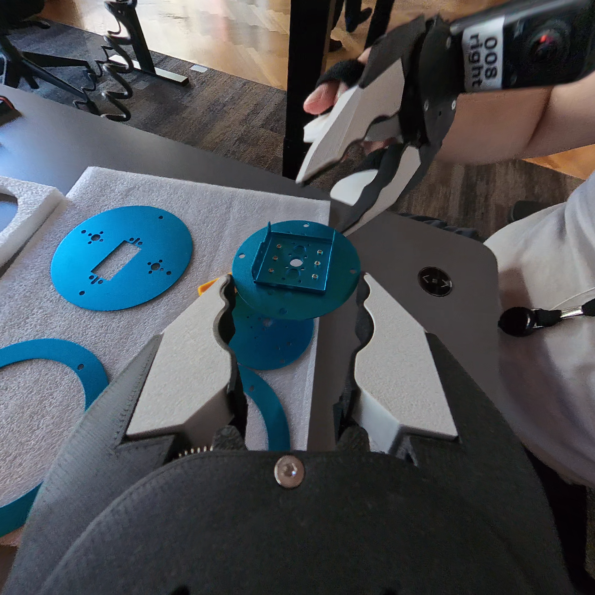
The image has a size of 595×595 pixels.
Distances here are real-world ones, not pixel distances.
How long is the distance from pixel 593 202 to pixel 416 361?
12.23 inches

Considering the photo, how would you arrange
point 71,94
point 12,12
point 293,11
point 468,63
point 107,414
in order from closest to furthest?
point 107,414 < point 468,63 < point 293,11 < point 12,12 < point 71,94

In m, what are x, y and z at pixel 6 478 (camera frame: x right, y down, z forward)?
(-0.181, 0.112, 0.155)

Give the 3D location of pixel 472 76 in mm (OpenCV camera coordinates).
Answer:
(128, -162, 182)

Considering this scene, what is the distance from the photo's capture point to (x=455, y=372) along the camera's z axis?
0.246 ft

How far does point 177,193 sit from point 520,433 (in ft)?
1.592

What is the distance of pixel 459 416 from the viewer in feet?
0.208

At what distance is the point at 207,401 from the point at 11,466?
19.7 centimetres

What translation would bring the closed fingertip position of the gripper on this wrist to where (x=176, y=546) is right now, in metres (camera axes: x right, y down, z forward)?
(-0.019, 0.055, -0.112)

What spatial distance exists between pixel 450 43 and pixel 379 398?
0.247 m

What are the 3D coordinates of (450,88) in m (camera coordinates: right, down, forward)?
(0.117, -0.160, 0.191)

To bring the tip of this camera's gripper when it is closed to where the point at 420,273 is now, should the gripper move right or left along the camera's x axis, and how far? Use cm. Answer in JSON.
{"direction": "right", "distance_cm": 12.7}

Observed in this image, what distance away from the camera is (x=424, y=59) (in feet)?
0.538

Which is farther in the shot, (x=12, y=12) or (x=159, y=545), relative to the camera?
(x=12, y=12)

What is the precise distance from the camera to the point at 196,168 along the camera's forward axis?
0.302 metres

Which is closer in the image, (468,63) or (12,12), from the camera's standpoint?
(468,63)

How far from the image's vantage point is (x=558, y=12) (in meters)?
0.130

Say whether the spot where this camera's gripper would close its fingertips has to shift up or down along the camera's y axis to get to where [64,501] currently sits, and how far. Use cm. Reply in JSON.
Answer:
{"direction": "down", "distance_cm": 5.5}

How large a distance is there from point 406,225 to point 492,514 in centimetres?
28.3

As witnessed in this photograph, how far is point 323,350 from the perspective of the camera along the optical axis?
212 mm

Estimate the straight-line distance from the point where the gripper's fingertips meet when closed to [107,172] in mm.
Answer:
281

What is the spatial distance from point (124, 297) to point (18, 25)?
1992mm

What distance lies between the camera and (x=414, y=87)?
17.1 centimetres

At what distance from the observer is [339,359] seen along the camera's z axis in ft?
0.686

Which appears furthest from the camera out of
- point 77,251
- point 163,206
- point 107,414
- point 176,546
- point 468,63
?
point 163,206

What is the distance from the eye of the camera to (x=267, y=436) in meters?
0.174

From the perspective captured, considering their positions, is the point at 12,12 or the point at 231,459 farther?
the point at 12,12
